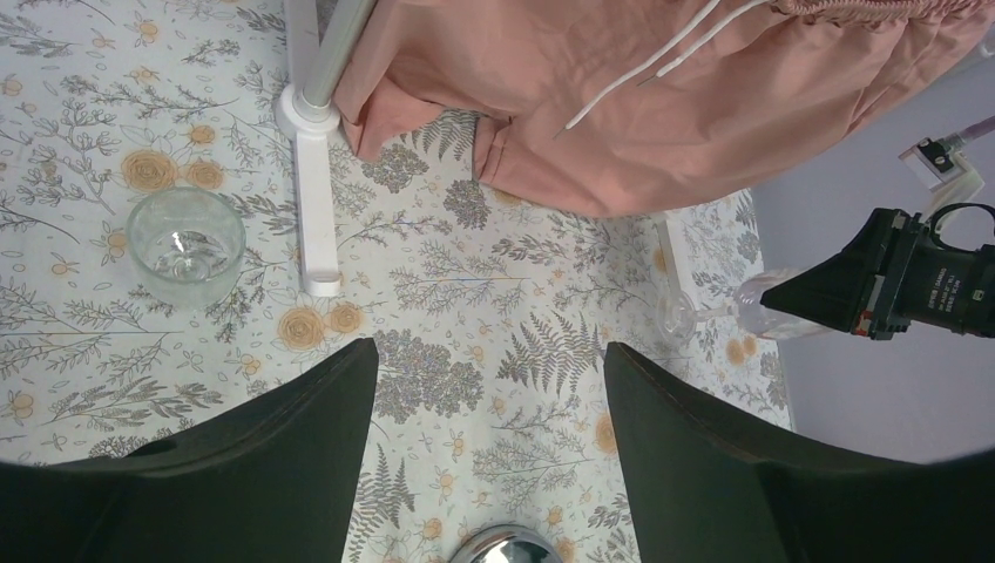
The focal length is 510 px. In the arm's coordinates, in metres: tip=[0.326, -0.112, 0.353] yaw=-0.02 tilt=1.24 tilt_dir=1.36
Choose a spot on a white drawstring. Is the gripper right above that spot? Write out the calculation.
White drawstring: pixel (671, 65)
Where the gripper would land: (297, 416)
Offset right in the image: about 0.208 m
Offset up in the image: about 0.266 m
Image right, in the arm's axes = (cos(yaw), sin(yaw)) = (cos(-0.02), sin(-0.02)) = (1.000, -0.020)
Image up, in the arm's axes = (-sin(yaw), cos(yaw)) = (0.020, 1.000)
Move = offset right * image right + offset up * image up = 0.208 * (1.000, -0.020) + 0.266 * (0.020, 1.000) = (0.213, 0.262) m
Goal = tip + move = (0.326, -0.112) + (0.213, 0.262) = (0.539, 0.150) m
Length of the move = sqrt(0.213^2 + 0.262^2) = 0.338 m
Lined up (within 0.02 m)? 0.338 >= 0.02, so no
